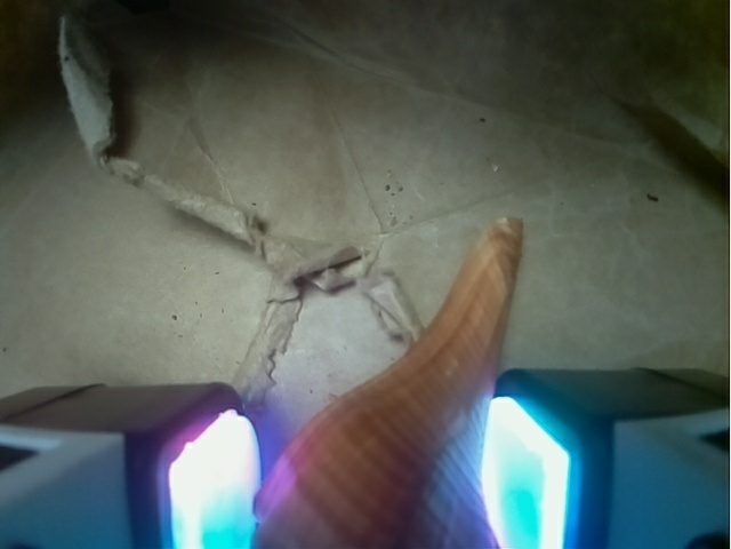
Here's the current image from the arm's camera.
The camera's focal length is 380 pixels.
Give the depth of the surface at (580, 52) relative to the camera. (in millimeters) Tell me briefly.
That's 75 millimeters.

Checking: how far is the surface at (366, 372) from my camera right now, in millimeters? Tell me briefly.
Somewhere near 65 millimeters.

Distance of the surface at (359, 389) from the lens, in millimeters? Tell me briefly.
About 64 millimeters from the camera.

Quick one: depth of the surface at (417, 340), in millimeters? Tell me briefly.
About 66 millimeters from the camera.

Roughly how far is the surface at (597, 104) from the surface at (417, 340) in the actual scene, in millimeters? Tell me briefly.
About 65 millimeters.

